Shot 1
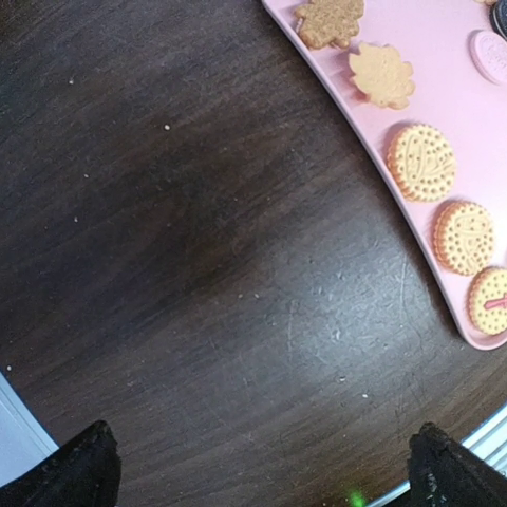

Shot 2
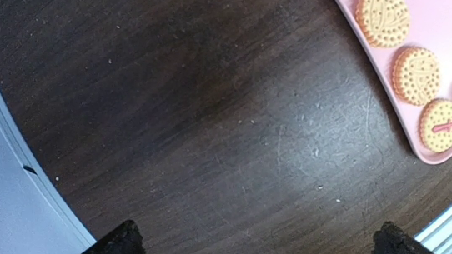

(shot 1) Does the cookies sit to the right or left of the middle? right
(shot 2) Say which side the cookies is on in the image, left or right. right
